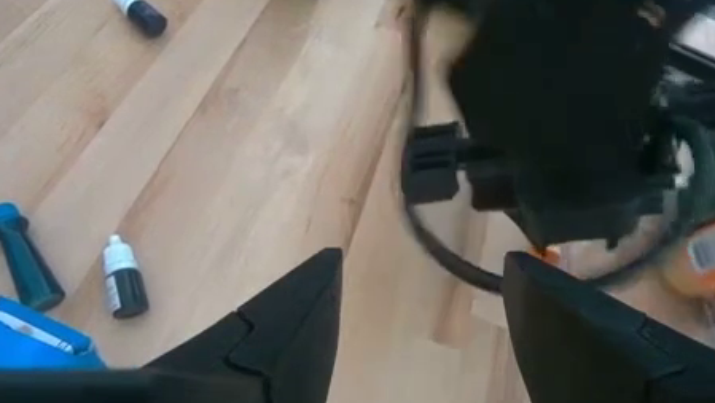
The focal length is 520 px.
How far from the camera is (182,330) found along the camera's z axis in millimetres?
306

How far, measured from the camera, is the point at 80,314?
0.297 m

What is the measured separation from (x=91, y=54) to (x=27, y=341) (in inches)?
10.56

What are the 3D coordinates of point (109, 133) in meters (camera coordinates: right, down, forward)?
(-0.166, -0.046, 0.353)

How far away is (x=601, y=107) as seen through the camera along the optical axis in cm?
15.8

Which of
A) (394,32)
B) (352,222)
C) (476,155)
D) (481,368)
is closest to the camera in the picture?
(476,155)

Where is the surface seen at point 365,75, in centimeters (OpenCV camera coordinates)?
(0.8, -10.6, 43.2)

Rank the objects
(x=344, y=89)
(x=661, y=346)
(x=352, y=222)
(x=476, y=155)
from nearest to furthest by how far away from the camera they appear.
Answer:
(x=661, y=346) → (x=476, y=155) → (x=352, y=222) → (x=344, y=89)

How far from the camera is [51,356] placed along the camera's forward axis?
0.177 m

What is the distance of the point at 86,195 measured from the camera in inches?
12.99

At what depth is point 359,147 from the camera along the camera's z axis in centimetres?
39.6

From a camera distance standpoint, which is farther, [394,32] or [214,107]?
[394,32]

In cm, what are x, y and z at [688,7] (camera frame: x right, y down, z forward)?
(9.4, -5.5, 13.8)

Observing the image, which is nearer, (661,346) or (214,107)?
(661,346)

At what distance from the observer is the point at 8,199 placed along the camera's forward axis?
31.7 cm

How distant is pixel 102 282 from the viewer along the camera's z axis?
0.308 meters

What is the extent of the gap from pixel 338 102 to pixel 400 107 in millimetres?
53

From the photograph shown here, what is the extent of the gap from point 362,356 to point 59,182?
0.711ft

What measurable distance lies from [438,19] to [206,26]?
8.49 inches

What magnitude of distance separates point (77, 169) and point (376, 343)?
0.720 feet

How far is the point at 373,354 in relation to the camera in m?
0.324

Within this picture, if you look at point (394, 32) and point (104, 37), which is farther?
point (394, 32)

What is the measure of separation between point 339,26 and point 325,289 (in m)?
0.403
